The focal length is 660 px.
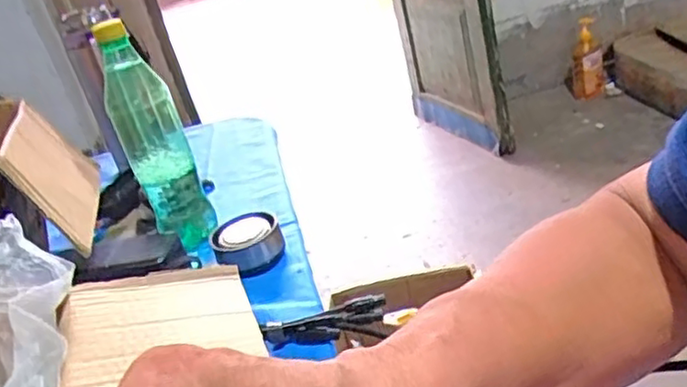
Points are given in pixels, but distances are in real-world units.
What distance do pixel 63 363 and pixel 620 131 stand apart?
1.747 m

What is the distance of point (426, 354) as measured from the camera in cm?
21.6

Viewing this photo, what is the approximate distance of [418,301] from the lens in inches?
50.32

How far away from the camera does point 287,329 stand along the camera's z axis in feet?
1.699

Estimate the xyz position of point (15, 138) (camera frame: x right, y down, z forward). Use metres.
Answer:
(-0.311, -0.052, 0.629)

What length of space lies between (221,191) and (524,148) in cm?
126.6

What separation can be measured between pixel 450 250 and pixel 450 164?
37.1 centimetres

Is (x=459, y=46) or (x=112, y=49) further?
(x=459, y=46)

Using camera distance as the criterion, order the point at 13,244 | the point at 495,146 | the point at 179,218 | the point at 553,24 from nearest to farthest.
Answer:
the point at 13,244, the point at 179,218, the point at 495,146, the point at 553,24

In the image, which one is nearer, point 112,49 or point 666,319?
point 666,319

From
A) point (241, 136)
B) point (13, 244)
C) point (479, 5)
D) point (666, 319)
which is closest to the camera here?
point (666, 319)

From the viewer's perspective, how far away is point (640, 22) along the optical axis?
2.125m

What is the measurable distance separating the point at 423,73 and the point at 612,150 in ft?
1.984

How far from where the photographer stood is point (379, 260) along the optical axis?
5.520ft

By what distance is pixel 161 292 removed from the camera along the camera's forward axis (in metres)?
0.482

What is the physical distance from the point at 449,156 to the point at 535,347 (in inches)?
68.35

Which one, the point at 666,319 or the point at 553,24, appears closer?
the point at 666,319

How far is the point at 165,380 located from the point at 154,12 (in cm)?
169.4

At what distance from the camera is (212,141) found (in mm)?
932

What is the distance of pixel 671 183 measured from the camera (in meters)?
0.319

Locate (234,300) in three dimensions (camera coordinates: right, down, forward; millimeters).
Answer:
(-80, 78, 487)

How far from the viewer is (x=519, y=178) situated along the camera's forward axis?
1802 mm

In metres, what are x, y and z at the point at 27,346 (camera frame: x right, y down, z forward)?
(-0.209, 0.101, 0.438)
